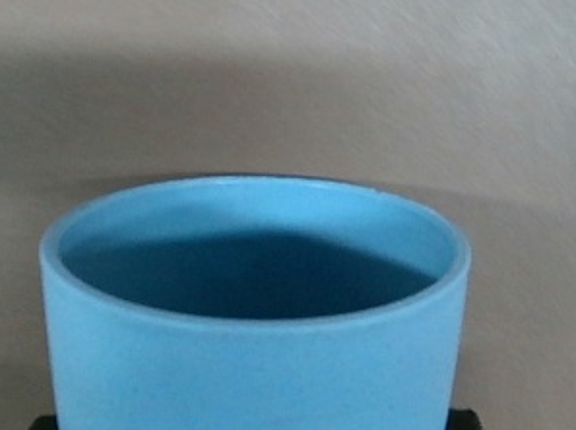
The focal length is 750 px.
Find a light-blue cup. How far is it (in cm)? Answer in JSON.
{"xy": [253, 332], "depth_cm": 10.7}
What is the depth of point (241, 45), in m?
0.170
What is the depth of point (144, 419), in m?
0.114
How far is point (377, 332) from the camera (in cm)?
11.3
